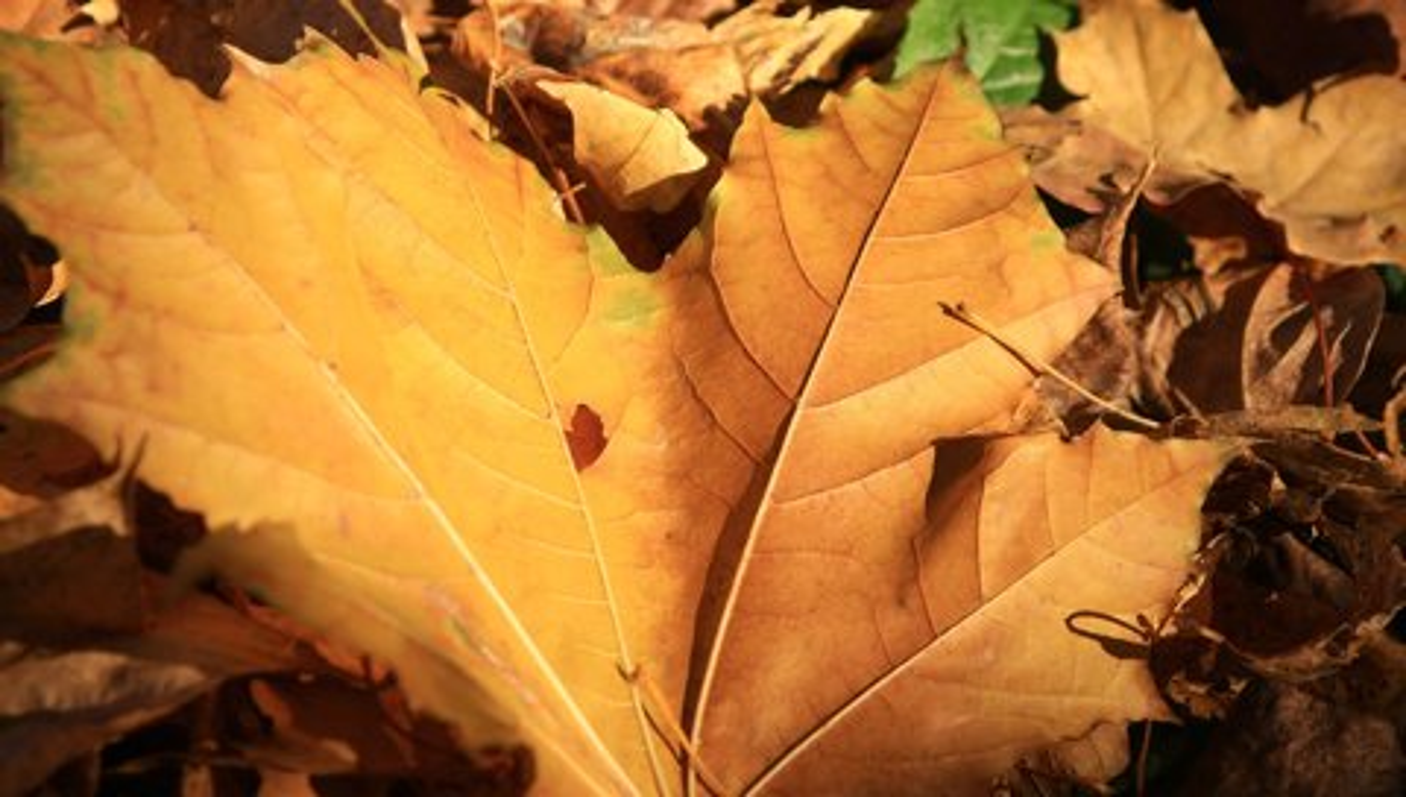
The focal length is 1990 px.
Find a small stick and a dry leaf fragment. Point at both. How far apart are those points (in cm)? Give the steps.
Small stick: at (1041, 364), depth: about 29.7 cm
Dry leaf fragment: at (631, 147), depth: about 33.4 cm
Gap across the image: about 7.3 cm
Depth gap = 33.4 - 29.7 = 3.7 cm
Distance = sqrt(gap across the image^2 + depth gap^2) = sqrt(7.3^2 + 3.7^2) = 8.2 cm
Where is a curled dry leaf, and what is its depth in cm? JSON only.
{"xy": [1225, 347], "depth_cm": 34.7}
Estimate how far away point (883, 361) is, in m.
0.292
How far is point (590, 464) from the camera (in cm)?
28.6
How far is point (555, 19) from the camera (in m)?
0.373
